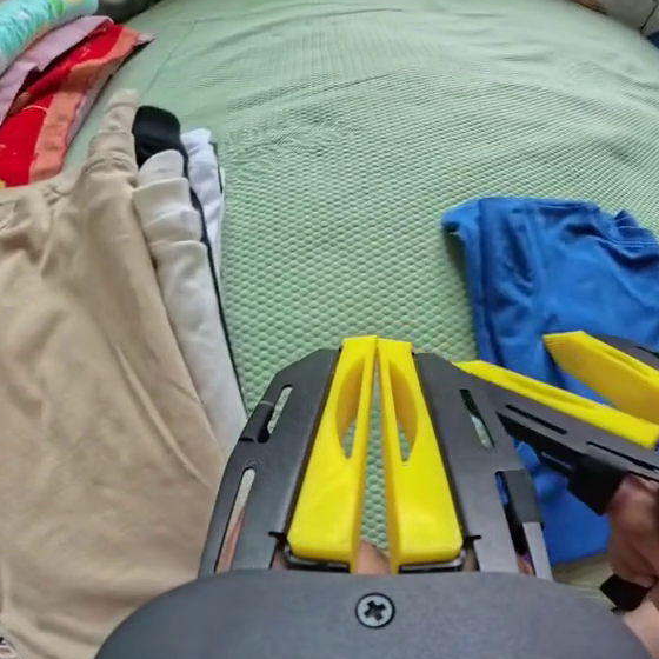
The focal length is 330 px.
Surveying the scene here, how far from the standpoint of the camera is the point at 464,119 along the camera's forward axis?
30.9 centimetres

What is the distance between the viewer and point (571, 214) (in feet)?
0.792

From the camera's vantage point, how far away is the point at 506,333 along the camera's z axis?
21.7 centimetres

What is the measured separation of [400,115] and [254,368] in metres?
0.297

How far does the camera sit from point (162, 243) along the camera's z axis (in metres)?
0.159

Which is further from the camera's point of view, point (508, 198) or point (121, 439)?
point (508, 198)

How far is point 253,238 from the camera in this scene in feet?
0.866

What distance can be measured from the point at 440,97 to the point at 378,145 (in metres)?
0.128

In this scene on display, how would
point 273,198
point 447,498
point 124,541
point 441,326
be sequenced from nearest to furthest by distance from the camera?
point 447,498 < point 124,541 < point 441,326 < point 273,198

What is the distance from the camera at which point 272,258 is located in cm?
25.6

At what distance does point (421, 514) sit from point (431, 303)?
19.4 cm

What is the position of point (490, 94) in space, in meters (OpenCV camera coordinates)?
(0.187, -0.303, 0.327)

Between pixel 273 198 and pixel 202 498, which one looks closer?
pixel 202 498

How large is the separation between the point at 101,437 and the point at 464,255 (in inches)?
10.92

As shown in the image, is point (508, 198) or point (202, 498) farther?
point (508, 198)

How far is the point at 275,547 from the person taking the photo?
0.194 feet

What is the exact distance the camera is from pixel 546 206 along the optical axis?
243 mm

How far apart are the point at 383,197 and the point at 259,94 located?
9.22 inches

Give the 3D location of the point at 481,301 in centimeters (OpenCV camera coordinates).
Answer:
(11.3, -2.3, 22.9)

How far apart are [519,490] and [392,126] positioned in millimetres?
348

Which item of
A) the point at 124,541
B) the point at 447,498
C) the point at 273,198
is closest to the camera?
the point at 447,498

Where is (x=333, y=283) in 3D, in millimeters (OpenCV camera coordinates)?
(3, -35, 246)

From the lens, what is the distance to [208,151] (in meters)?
0.233
